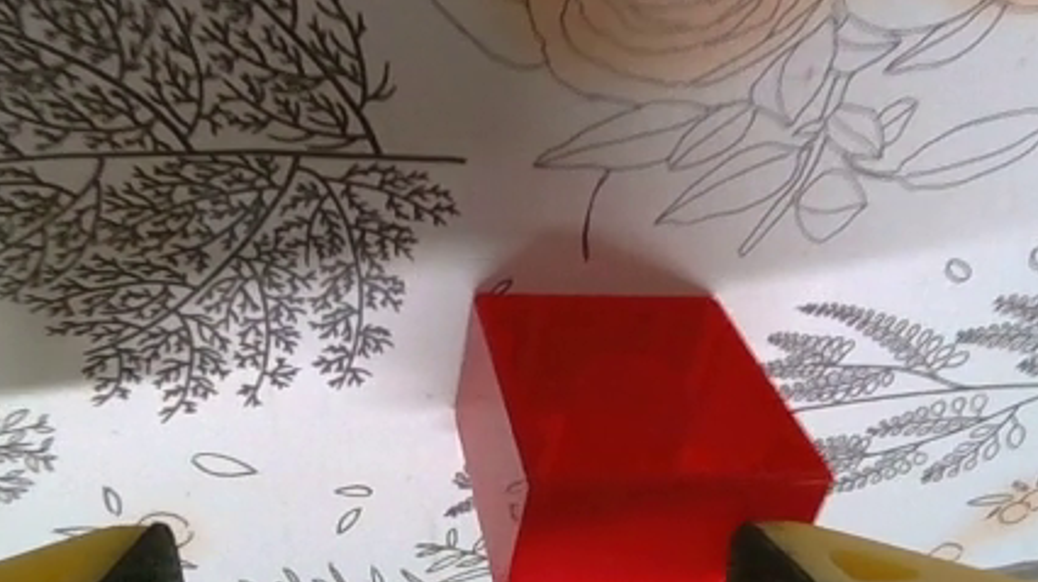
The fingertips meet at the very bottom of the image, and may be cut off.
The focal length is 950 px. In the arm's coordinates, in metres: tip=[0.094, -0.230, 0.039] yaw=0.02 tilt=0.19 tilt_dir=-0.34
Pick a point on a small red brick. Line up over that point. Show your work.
Small red brick: at (629, 451)
Spot straight below the gripper: (415, 379)
Offset right in the image ≈ 0.018 m
Offset up in the image ≈ 0.008 m (as if seen from straight overhead; perspective puts the point's pixel below the landing spot)
Image right, in the arm's axes = (cos(yaw), sin(yaw)) = (cos(0.02), sin(0.02)) = (1.000, 0.020)
Image up, in the arm's axes = (-sin(yaw), cos(yaw)) = (-0.020, 1.000)
Move = offset right · image right + offset up · image up = 0.018 · (1.000, 0.020) + 0.008 · (-0.020, 1.000) = (0.018, 0.008) m
Target = tip + move = (0.094, -0.230) + (0.018, 0.008) = (0.112, -0.222) m
Length of the move = √(0.018² + 0.008²) = 0.01970 m
Already lined up (within 0.02 m)? 0.01970 < 0.02, so yes
